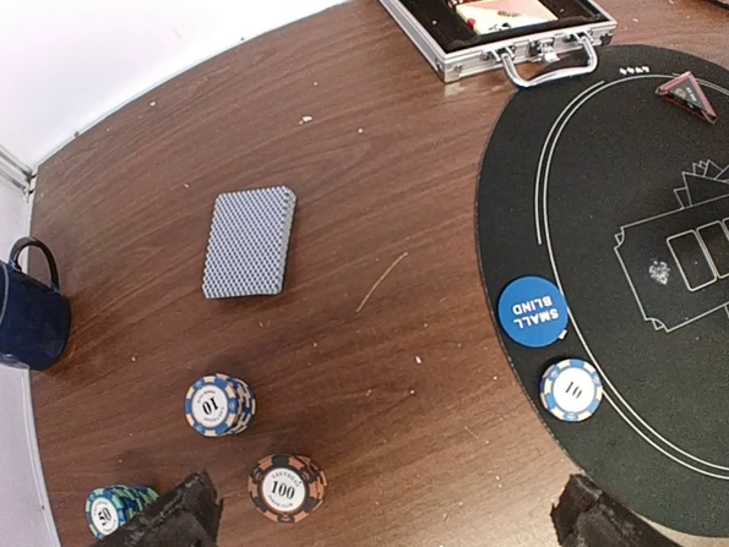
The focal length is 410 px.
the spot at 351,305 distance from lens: 288mm
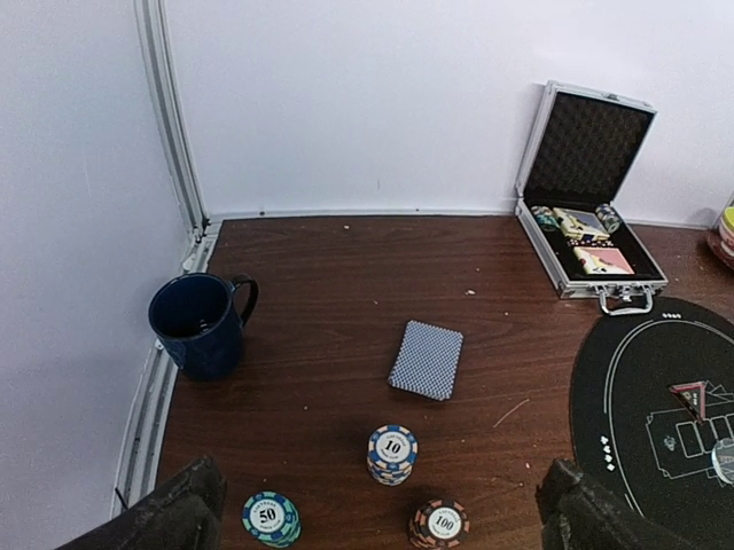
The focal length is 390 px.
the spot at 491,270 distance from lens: 530mm
